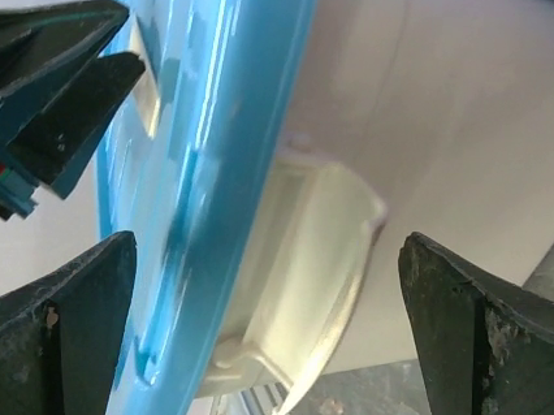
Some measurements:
depth gap the spot at 281,24 vs the spot at 9,406 - 0.03 m
sensor-to-spot at 520,52 distance - 0.17 m
depth at the spot at 353,342 - 0.21 m
depth reading for the spot at 83,180 - 0.48 m
the spot at 73,315 depth - 0.10 m
the spot at 55,126 camera depth - 0.24 m
